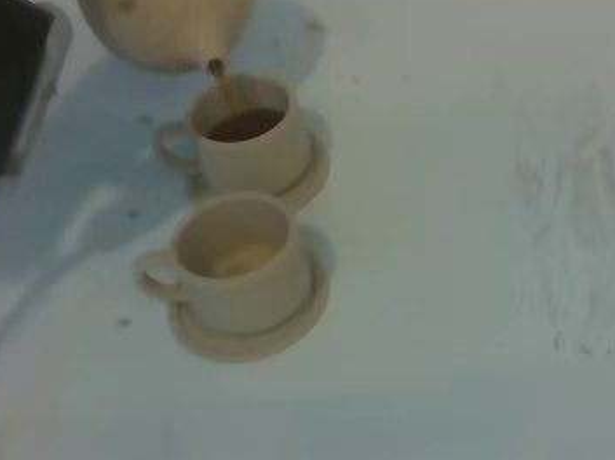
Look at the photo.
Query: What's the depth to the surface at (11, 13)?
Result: Maybe 37.3 centimeters.
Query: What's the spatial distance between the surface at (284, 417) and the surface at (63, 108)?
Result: Roughly 27.9 centimeters.
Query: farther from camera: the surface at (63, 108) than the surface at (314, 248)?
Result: Yes
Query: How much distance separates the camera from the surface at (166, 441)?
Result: Maybe 44.2 centimeters.
